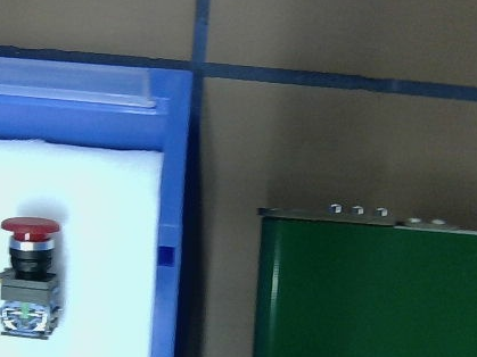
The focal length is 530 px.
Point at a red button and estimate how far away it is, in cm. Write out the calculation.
Position in the image: (29, 229)
Edge pixels: (7, 229), (58, 229)
Size in the image = 58 - 7 = 51 px
Real size ≈ 3.5 cm
Depth = focal length * real size / size in the image = 530 * 3.5 / 51 = 36.4 cm
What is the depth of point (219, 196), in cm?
38.3
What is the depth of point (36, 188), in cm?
37.0
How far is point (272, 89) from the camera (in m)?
0.372
